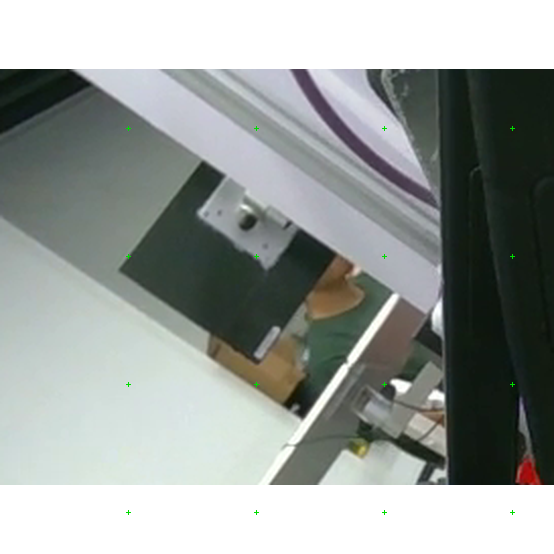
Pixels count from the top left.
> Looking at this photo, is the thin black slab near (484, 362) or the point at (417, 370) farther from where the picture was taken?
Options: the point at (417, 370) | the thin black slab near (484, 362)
the point at (417, 370)
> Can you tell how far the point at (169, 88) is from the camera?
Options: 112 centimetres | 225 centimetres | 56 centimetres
112 centimetres
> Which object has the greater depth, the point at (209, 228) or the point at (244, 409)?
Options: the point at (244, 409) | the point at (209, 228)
the point at (244, 409)
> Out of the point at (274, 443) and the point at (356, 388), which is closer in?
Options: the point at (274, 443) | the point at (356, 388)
the point at (356, 388)
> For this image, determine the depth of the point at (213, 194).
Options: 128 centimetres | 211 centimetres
128 centimetres
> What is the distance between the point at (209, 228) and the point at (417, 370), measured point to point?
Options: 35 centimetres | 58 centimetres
35 centimetres
